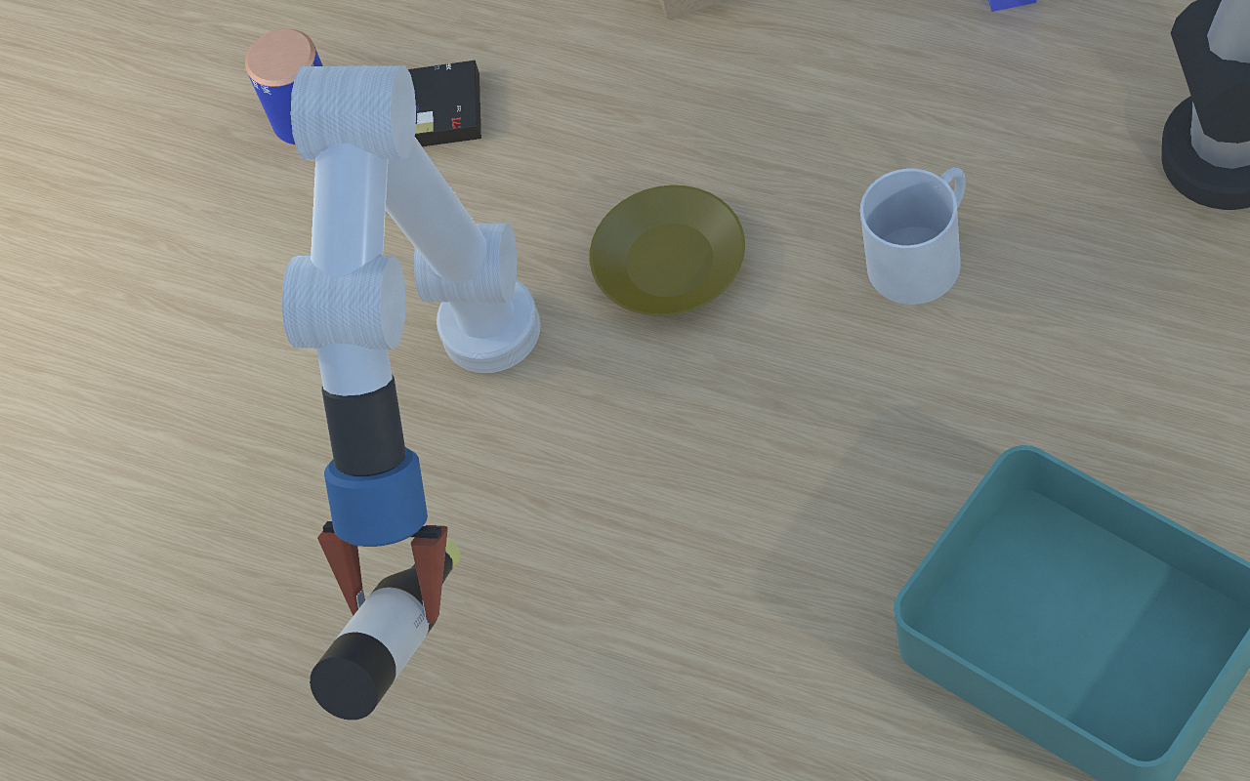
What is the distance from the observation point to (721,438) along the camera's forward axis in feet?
7.673

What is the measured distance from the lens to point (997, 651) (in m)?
2.183

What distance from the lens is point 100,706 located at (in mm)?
2294

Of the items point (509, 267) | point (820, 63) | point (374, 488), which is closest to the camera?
point (374, 488)

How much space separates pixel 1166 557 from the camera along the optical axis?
7.194 feet

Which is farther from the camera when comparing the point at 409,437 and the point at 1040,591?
the point at 409,437

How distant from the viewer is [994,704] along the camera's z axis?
212.7 cm

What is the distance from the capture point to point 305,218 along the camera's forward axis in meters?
2.546

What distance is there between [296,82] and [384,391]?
0.850ft

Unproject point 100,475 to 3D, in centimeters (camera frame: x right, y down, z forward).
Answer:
(-51.5, 8.4, 242.3)

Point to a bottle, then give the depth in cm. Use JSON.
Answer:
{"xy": [375, 644], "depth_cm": 202.9}

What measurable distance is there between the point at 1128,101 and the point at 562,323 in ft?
1.994

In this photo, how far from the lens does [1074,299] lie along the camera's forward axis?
2.358m

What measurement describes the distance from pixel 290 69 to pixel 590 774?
80.1 centimetres

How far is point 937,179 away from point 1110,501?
0.363 metres

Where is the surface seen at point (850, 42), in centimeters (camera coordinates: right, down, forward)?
(23.3, -36.0, 255.5)

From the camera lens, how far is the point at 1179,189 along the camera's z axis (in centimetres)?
239.4

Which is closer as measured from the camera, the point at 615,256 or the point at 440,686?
the point at 440,686

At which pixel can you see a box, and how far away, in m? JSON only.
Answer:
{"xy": [447, 102], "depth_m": 2.564}
